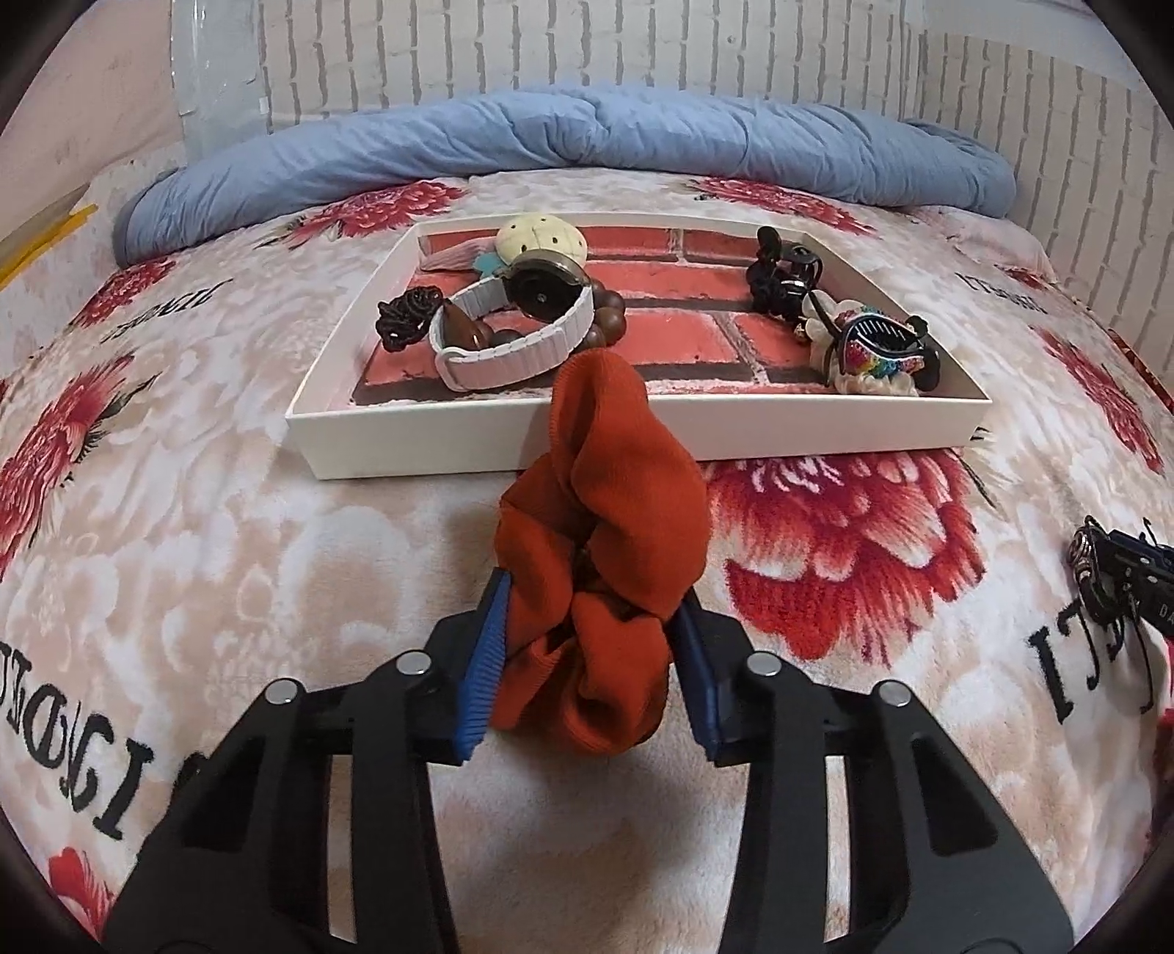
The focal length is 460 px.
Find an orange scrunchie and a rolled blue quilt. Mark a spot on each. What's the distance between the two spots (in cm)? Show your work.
Orange scrunchie: pixel (624, 500), depth ≈ 9.7 cm
Rolled blue quilt: pixel (587, 147), depth ≈ 57.8 cm
Offset in the image plane ≈ 50.3 cm
Depth offset = 57.8 − 9.7 = 48.1 cm
Straight-line distance = √(offset in the image plane² + depth offset²) = √(50.3² + 48.1²) = 69.6 cm
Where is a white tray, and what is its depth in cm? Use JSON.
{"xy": [513, 448], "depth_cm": 15.8}
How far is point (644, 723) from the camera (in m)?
0.09
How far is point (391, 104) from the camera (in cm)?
75.1
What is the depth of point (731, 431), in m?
0.16
